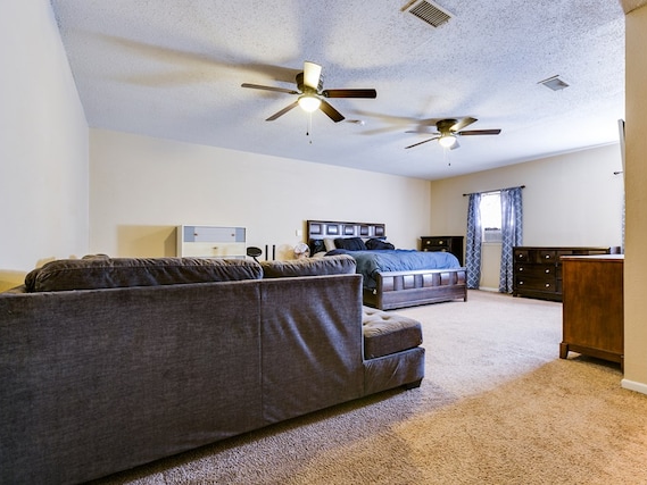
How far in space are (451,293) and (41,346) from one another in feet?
17.5

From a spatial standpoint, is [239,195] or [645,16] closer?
[645,16]

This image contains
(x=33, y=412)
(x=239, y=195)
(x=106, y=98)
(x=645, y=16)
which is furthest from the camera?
(x=239, y=195)

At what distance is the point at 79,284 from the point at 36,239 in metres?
1.09

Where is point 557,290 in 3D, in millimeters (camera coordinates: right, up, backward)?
(4106, -835, -5365)

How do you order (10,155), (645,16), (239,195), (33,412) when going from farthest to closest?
(239,195)
(645,16)
(10,155)
(33,412)

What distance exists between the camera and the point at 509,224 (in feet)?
21.4

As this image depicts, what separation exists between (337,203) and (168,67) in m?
4.33

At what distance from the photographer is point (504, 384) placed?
225 cm

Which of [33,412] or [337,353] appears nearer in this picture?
[33,412]

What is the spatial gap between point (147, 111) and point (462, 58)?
3.79 meters

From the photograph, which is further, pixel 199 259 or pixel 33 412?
pixel 199 259

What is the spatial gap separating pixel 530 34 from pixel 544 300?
4.82 metres

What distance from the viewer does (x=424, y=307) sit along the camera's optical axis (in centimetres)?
506

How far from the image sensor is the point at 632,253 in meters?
2.13

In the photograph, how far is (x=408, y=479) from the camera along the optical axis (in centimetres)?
135

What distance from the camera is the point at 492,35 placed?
8.17ft

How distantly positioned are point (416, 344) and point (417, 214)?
6464 mm

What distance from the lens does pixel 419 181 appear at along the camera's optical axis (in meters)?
8.23

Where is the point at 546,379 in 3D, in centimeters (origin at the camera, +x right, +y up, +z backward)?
(169, -104, -232)

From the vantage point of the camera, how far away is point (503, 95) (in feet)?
11.6

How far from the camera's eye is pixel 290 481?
4.48ft

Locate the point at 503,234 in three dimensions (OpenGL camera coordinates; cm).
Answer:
(387, 17, -662)
